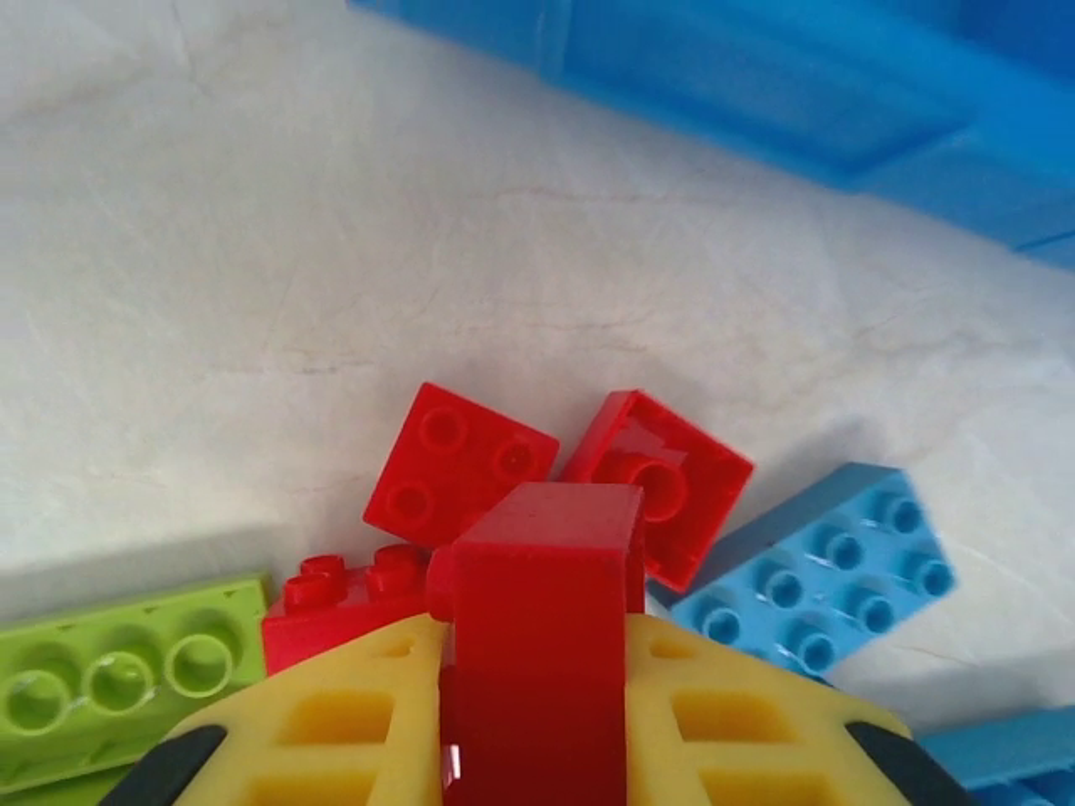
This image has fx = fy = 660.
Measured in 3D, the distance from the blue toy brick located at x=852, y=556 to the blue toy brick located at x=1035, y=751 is 7 cm.
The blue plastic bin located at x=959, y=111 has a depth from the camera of 11 cm.
